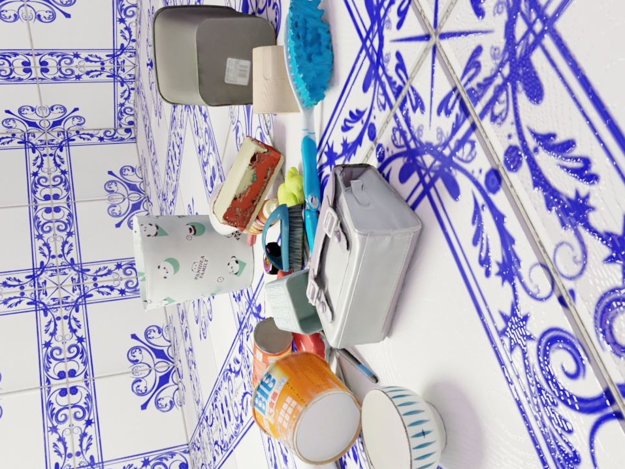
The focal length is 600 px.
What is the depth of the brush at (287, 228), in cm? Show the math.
Edge pixels: (284, 203), (284, 271)
Real span across the view: about 11.6 cm
Span in the image = 271 - 203 = 68 px
Distance = focal length * real span / span in the image = 600 * 11.6 / 68 = 102.4 cm
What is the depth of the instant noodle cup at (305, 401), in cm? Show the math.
Edge pixels: (267, 368), (349, 449)
Real span across the view: about 17.5 cm
Span in the image = sqrt((349 - 267)^2 + (449 - 368)^2) = 115 px
Distance = focal length * real span / span in the image = 600 * 17.5 / 115 = 91.3 cm
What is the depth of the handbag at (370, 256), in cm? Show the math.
Edge pixels: (373, 165), (334, 347)
Real span across the view: about 23.8 cm
Span in the image = sqrt((373 - 334)^2 + (347 - 165)^2) = 186 px
Distance = focal length * real span / span in the image = 600 * 23.8 / 186 = 76.8 cm
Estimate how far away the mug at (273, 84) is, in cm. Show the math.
Edge pixels: (276, 45), (276, 114)
Real span across the view: about 11.4 cm
Span in the image = 114 - 45 = 69 px
Distance = focal length * real span / span in the image = 600 * 11.4 / 69 = 99.1 cm
